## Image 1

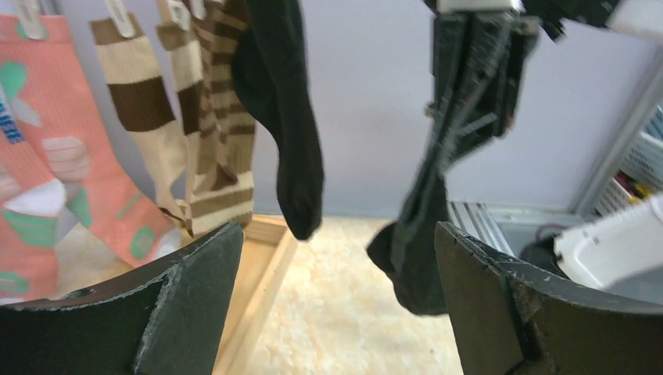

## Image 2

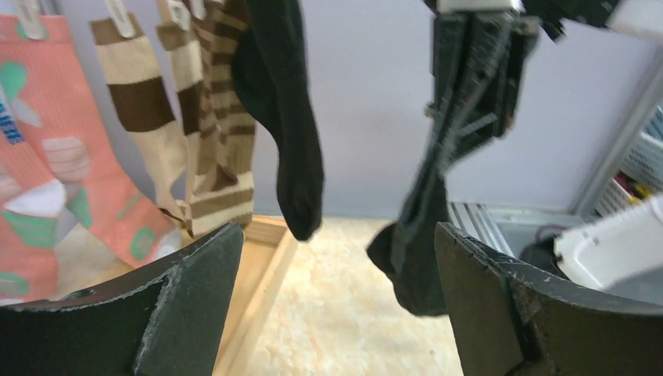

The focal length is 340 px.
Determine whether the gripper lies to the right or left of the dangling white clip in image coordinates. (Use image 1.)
Right.

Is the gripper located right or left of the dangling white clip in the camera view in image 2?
Right.

